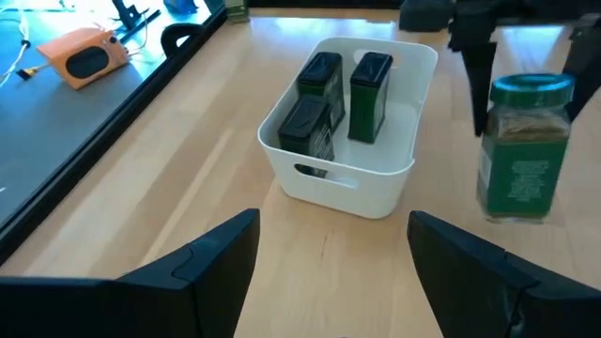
**Question:** How long is it, the jar at pixel (524, 154)?
**Answer:** about 105mm

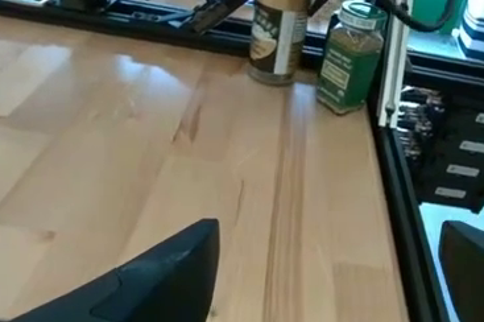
**Question:** How long is it, the green-lidded jar at pixel (351, 53)?
**Answer:** about 111mm

